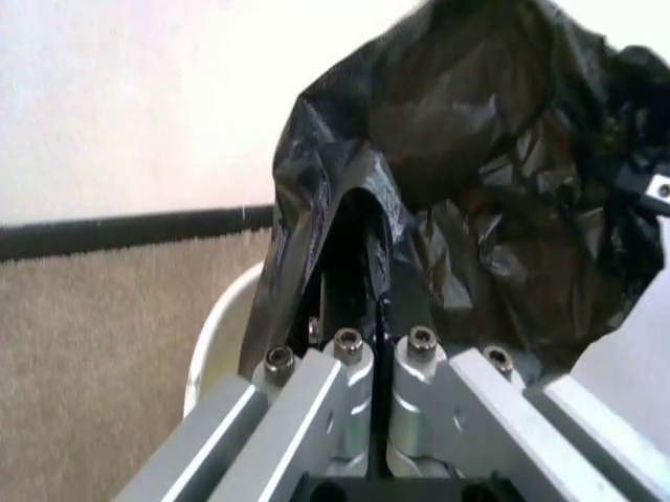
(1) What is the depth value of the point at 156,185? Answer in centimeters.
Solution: ~52 cm
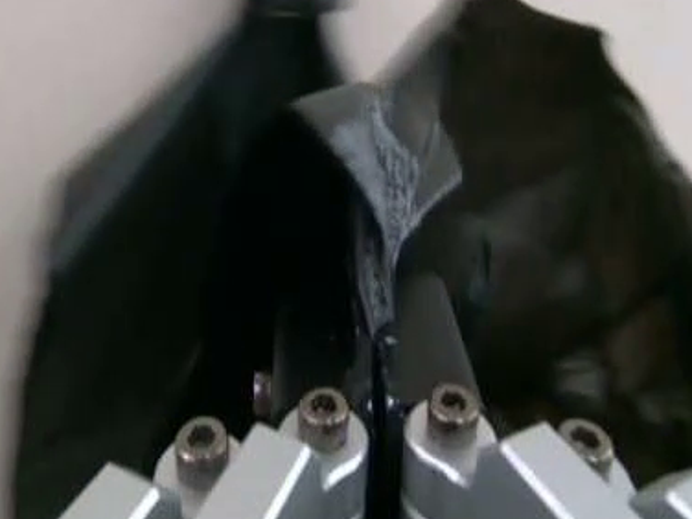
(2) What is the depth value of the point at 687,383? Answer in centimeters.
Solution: ~24 cm
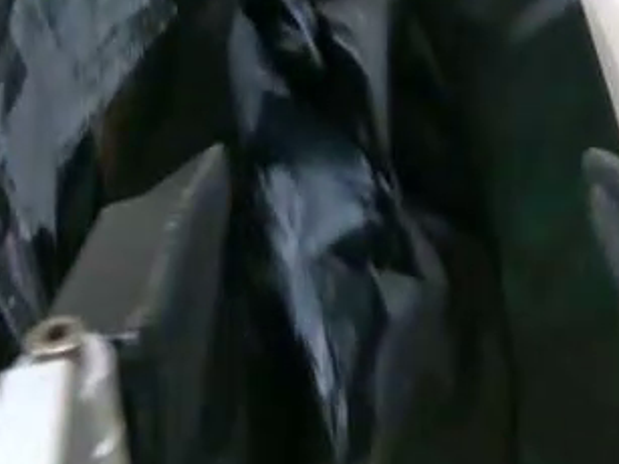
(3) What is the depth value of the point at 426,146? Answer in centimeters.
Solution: ~33 cm
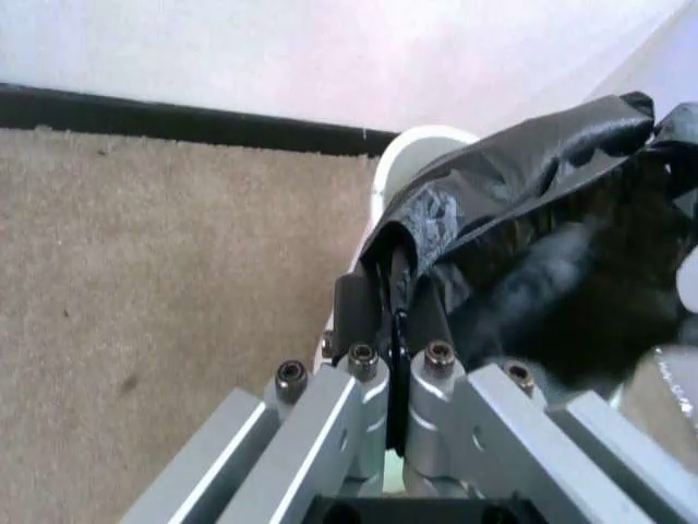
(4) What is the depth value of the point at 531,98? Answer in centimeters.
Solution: ~80 cm
